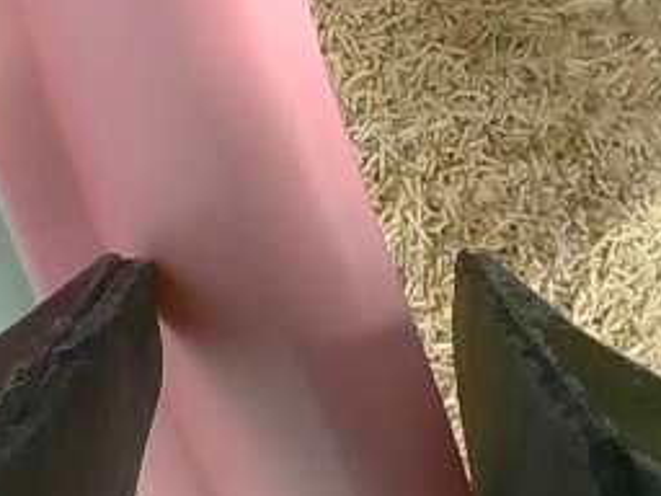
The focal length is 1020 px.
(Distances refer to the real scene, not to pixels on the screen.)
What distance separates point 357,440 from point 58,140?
0.06 meters

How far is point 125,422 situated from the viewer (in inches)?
5.00

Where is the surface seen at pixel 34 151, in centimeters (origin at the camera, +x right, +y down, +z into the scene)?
(-4.2, -1.4, 14.3)

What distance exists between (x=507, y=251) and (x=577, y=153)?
0.03 metres

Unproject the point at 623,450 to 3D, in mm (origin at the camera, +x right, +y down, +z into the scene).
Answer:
(22, 15, 79)

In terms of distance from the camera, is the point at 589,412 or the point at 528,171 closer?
the point at 589,412

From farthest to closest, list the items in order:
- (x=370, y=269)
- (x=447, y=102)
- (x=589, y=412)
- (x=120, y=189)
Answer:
(x=447, y=102) > (x=120, y=189) > (x=370, y=269) > (x=589, y=412)

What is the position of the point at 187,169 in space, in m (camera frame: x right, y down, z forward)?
(-0.017, -0.009, 0.117)

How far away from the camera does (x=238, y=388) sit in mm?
133

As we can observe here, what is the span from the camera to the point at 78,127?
0.14 meters

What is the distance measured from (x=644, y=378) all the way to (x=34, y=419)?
0.06 meters

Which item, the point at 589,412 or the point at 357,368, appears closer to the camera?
the point at 589,412

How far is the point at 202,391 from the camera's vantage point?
5.66 inches

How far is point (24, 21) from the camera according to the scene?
0.14 meters

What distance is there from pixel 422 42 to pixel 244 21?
0.15 meters

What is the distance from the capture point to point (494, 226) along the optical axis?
25.7 cm

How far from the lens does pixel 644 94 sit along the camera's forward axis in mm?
270

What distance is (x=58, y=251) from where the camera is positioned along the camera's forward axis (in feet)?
0.49

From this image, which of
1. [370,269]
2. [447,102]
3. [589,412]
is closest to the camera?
[589,412]

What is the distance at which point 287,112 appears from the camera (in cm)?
10.7

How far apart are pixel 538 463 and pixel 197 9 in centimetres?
5.5

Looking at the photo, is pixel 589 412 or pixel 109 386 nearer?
pixel 589 412

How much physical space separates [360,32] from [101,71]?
0.423 ft
